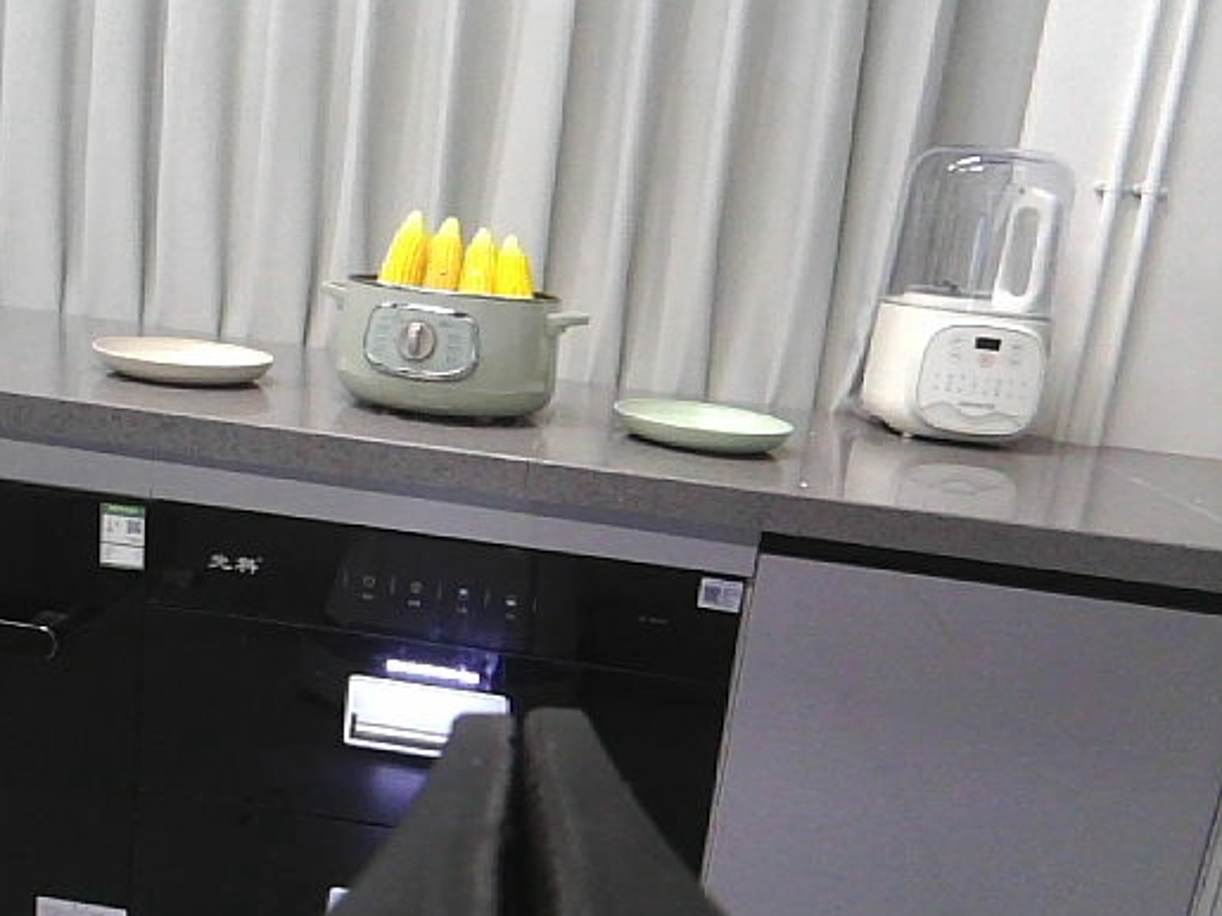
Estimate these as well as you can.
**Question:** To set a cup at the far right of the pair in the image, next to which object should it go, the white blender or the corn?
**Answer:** The white blender

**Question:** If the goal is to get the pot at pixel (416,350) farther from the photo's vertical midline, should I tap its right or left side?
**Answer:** Right

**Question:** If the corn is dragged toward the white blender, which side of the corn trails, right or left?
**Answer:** Left

